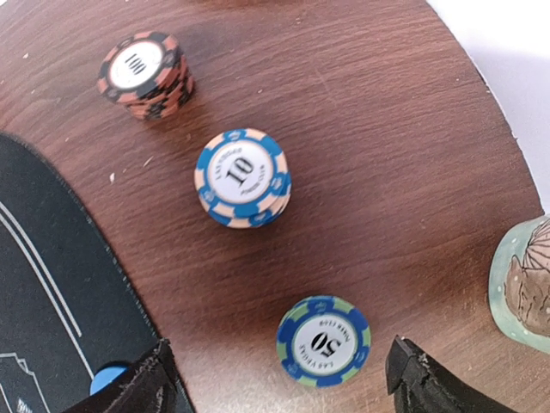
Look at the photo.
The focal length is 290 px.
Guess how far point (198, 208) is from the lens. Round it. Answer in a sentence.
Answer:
Looking through the camera, point (198, 208) is about 6 in away.
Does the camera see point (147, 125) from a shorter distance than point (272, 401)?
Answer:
no
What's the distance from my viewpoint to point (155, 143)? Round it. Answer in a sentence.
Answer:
The estimated depth of point (155, 143) from the camera is 6 in.
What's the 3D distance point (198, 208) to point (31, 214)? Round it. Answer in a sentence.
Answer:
The distance separating point (198, 208) and point (31, 214) is roughly 5 in.
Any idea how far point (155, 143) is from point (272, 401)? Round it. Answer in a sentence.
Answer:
The real-world distance between point (155, 143) and point (272, 401) is approximately 6 in.
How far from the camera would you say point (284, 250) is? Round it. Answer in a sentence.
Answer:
The z-distance from the camera to point (284, 250) is 5 in.
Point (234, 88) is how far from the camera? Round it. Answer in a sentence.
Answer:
The range from the camera to point (234, 88) is 6 in.
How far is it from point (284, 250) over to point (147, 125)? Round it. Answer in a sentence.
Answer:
distance from point (284, 250) to point (147, 125) is roughly 4 in
